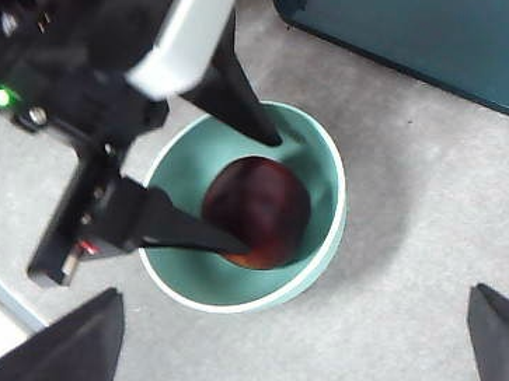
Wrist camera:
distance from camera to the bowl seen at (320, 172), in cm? It's roughly 36.4 centimetres from the lens.
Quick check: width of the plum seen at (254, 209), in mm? Something like 59 millimetres.
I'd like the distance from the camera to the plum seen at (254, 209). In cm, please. It's about 32.4 centimetres away.
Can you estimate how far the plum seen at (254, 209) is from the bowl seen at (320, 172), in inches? My estimate is 2.2 inches.
